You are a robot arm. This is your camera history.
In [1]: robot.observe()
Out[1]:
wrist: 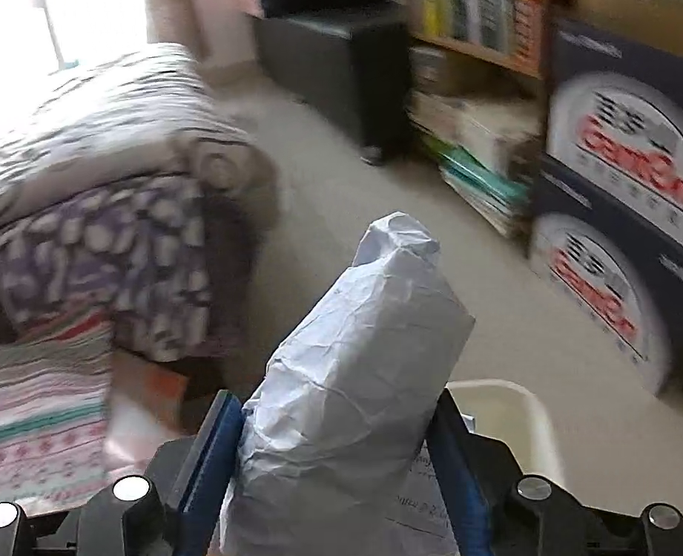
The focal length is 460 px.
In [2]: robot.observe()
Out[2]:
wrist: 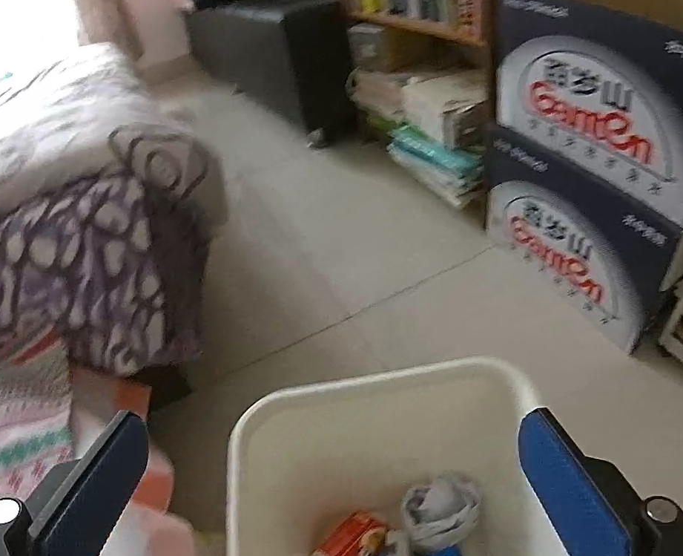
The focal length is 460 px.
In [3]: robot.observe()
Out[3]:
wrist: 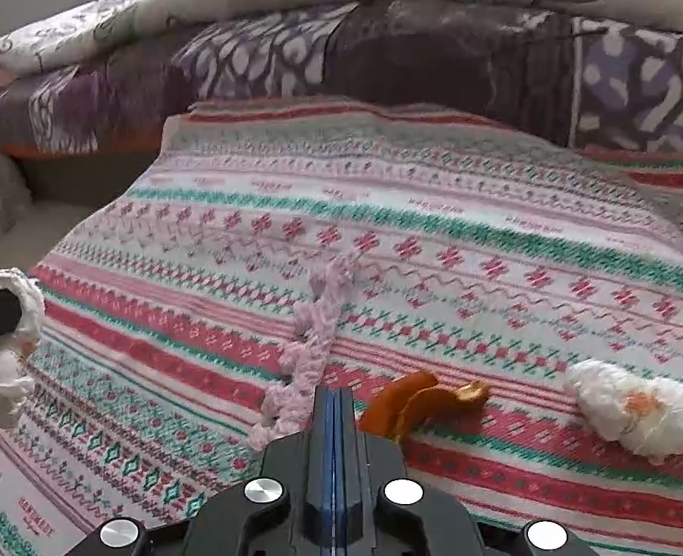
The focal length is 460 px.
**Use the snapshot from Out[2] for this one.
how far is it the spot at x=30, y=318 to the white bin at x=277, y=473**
32.9 cm.

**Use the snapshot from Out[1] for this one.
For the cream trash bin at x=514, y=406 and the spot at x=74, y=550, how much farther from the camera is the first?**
27.7 cm.

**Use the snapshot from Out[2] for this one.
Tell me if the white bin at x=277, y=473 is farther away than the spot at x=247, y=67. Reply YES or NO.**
NO.

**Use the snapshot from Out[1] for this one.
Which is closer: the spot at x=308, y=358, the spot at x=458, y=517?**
The spot at x=458, y=517.

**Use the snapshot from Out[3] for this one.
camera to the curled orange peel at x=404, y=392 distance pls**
20.6 cm.

